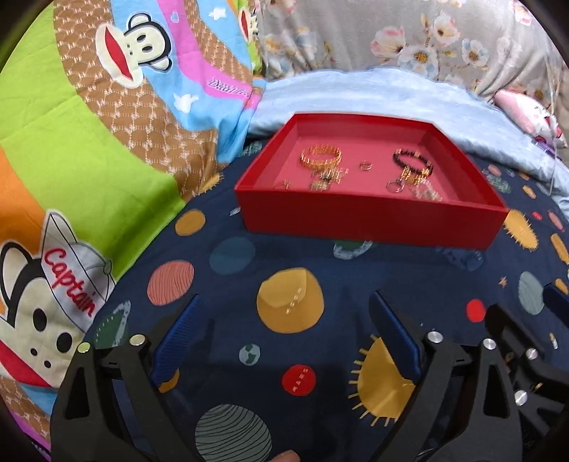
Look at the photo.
**Question:** How far is the spot at pixel (184, 391) from the spot at pixel (208, 59)?
[1] 42.1 cm [2] 26.0 cm [3] 68.3 cm [4] 16.0 cm
**Answer:** [3] 68.3 cm

**Question:** The spot at pixel (279, 298) is how far from the camera?
[1] 8.0 cm [2] 14.8 cm
**Answer:** [2] 14.8 cm

**Question:** What's the depth of the spot at pixel (320, 290) in this frame?
[1] 67.5 cm [2] 7.0 cm [3] 14.9 cm [4] 31.7 cm
**Answer:** [3] 14.9 cm

**Question:** Compute the depth of the spot at pixel (208, 59) in camera coordinates.
[1] 66.4 cm [2] 43.9 cm
**Answer:** [2] 43.9 cm

